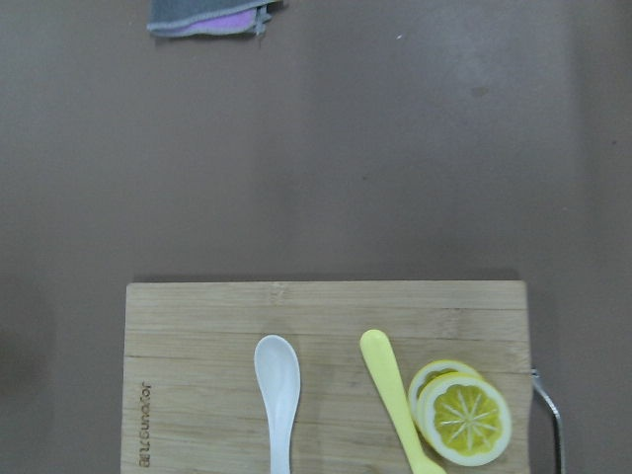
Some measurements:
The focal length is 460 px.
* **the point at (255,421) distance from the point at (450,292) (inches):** 7.3
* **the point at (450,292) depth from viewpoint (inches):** 13.3
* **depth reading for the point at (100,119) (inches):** 17.7
